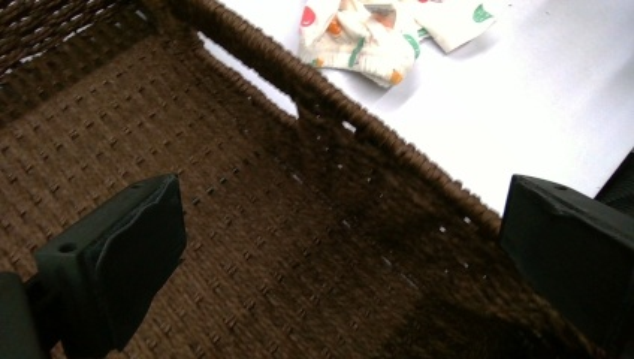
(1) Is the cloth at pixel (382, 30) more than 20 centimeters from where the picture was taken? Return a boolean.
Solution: true
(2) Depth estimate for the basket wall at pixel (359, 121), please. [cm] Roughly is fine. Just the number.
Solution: 12
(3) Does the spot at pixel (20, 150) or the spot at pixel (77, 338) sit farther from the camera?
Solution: spot at pixel (20, 150)
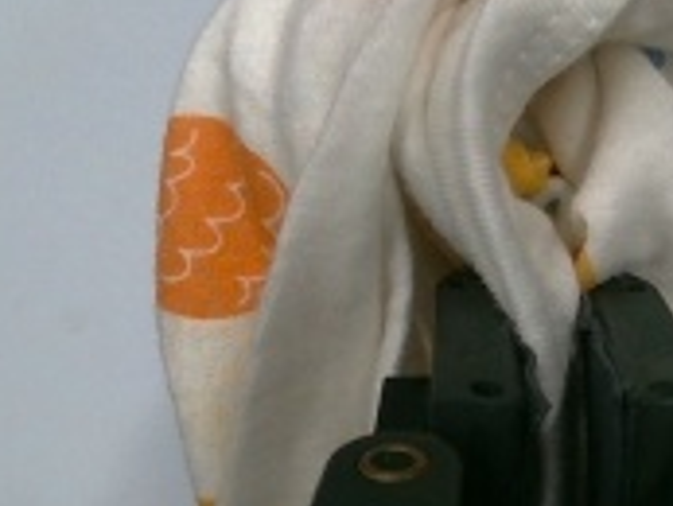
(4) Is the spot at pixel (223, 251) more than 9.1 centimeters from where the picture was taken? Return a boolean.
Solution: true
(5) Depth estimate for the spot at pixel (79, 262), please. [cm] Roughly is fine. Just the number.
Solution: 27
